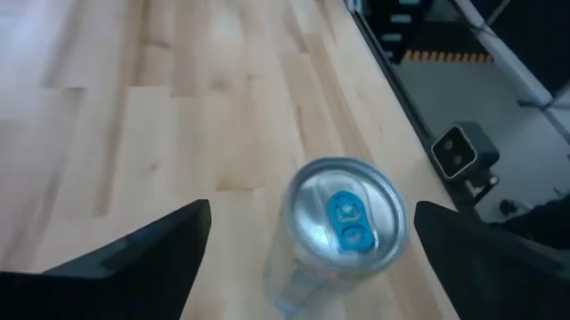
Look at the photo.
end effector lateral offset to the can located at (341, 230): right: 1.1 centimetres
